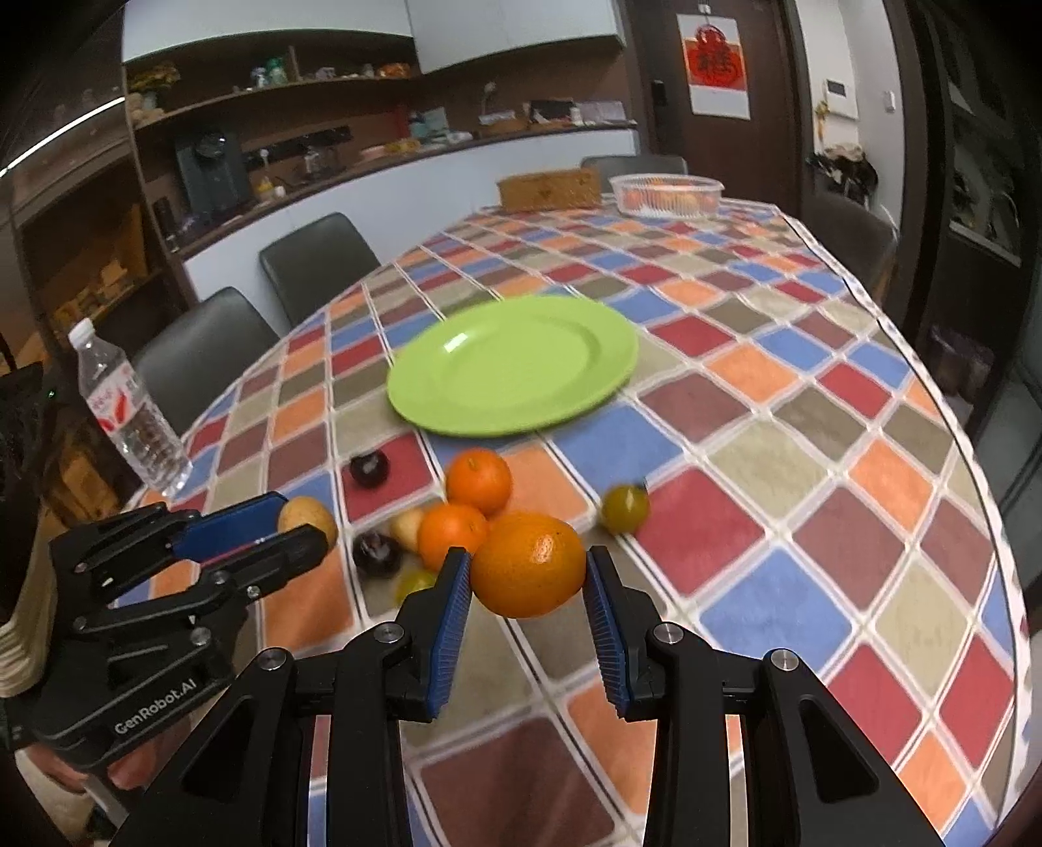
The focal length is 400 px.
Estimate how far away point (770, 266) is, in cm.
47.0
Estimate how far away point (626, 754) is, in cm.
13.1
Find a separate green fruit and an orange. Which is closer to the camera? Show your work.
Separate green fruit: pixel (627, 504), depth ≈ 20.0 cm
Orange: pixel (529, 563), depth ≈ 10.7 cm
Compare the depths: 10.7 < 20.0
Closer: orange
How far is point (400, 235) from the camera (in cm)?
139.7
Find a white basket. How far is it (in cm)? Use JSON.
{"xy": [645, 195], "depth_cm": 69.1}
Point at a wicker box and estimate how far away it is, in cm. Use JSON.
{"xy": [555, 189], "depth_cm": 83.1}
